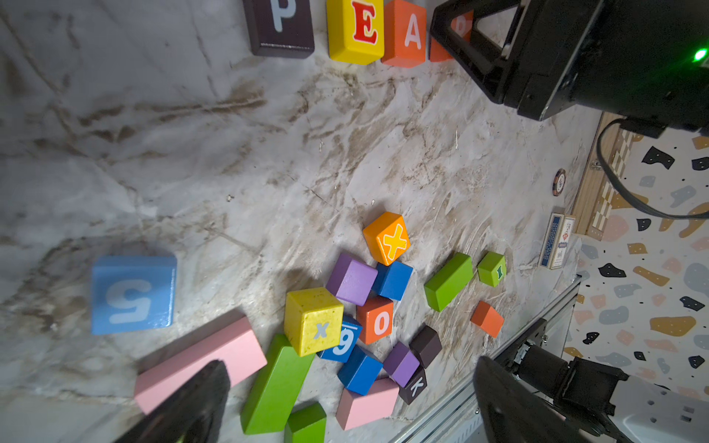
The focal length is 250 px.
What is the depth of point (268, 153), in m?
0.15
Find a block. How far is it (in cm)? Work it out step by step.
Position in the image: (131, 282)
Edges: (134, 256), (134, 330)
Size in the image = 330 - 256 = 74 px
True size ~ 3.3 cm
Distance from the camera = focal length * true size / size in the image = 250 * 3.3 / 74 = 11.1 cm
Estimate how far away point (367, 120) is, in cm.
18.1
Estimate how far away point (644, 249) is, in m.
0.52
